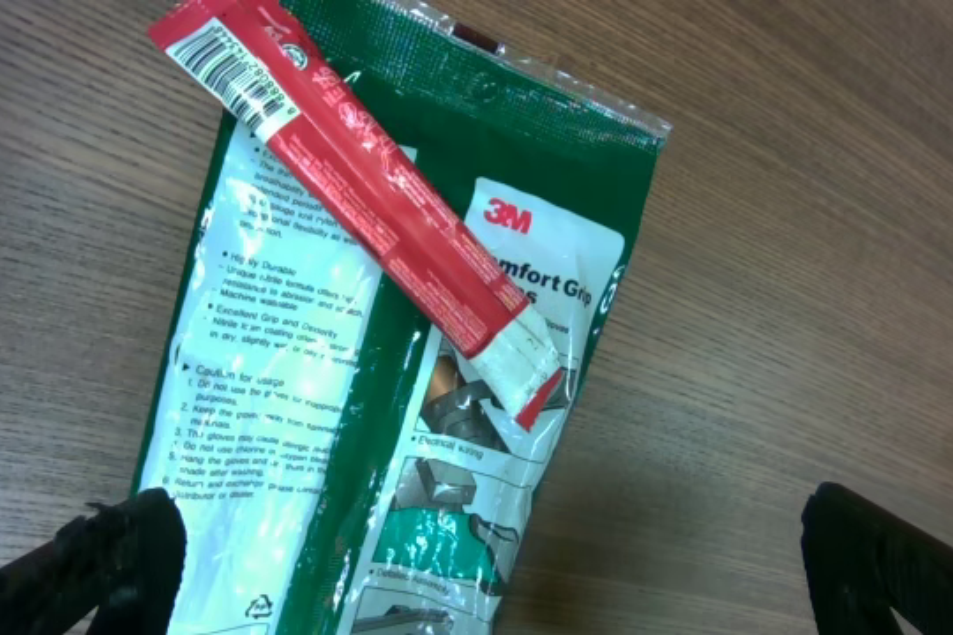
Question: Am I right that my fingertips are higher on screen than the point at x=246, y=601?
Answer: yes

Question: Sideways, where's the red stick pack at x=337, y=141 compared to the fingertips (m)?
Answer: left by 0.045m

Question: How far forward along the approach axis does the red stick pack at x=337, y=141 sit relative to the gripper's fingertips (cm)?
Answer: 9.0cm

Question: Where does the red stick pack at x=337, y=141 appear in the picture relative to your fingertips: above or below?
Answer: above

